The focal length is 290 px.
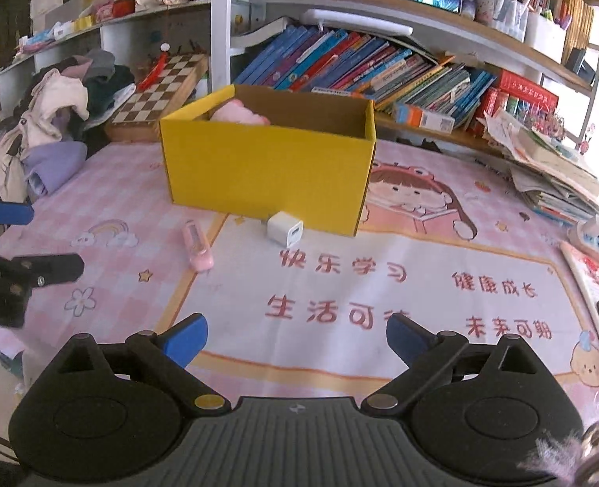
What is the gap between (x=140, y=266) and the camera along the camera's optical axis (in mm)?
276

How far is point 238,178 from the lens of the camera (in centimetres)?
31.6

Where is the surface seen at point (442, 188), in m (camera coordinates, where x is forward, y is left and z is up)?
(0.458, -0.246, 0.095)

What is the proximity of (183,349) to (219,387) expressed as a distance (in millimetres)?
117

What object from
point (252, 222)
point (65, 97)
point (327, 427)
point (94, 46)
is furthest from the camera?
point (94, 46)

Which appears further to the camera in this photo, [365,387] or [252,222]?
[252,222]

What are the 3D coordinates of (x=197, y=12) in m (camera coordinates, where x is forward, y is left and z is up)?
(0.680, 0.322, 0.741)

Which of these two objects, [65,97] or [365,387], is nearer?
[365,387]

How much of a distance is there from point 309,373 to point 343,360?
3.0cm

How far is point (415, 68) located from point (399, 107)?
122 mm

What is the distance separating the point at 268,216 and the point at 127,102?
48.9 cm

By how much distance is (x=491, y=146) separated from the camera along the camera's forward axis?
501mm

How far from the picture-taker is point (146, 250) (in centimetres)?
29.5

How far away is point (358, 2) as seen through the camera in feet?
1.623

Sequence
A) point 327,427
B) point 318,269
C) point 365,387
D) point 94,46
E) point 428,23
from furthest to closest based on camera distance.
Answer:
1. point 94,46
2. point 428,23
3. point 318,269
4. point 365,387
5. point 327,427

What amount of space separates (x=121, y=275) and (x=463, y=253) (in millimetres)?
401

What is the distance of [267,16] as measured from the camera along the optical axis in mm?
675

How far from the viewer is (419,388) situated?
0.062 metres

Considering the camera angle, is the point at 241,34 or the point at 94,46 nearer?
the point at 241,34

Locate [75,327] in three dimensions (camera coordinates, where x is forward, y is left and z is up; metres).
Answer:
(0.210, 0.211, -0.078)

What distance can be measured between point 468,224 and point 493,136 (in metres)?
0.233

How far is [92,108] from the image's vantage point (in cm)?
46.8

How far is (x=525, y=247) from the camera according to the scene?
357 mm
